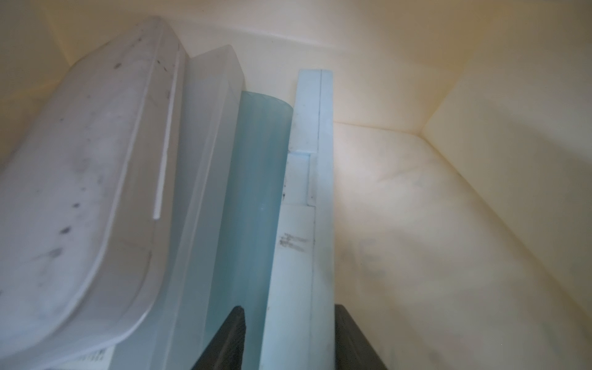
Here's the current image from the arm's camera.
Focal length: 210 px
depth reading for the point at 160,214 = 3.4 inches
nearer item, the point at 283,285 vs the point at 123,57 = the point at 283,285
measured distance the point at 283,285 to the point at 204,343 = 2.3 inches
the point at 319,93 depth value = 5.3 inches
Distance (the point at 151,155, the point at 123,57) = 3.1 inches
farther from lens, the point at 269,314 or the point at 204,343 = the point at 204,343
